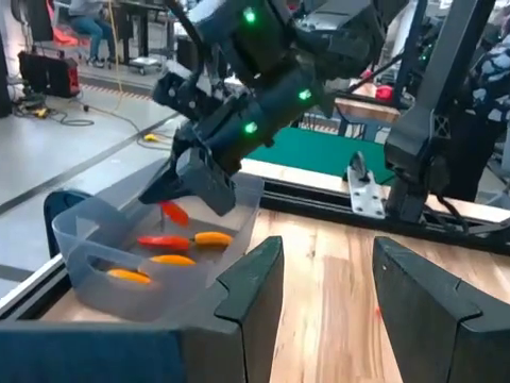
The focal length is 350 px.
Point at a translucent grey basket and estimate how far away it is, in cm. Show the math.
Position in the image: (99, 228)
Endpoints: (73, 287), (263, 182)
Size in pixels = √((263 - 73)² + (287 - 182)²) = 217 px
True size ≈ 22.3 cm
Depth = focal length × true size / size in pixels = 350 × 22.3 / 217 = 36.0 cm
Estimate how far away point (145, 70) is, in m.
5.15
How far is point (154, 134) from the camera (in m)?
3.18
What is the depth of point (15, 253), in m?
1.54
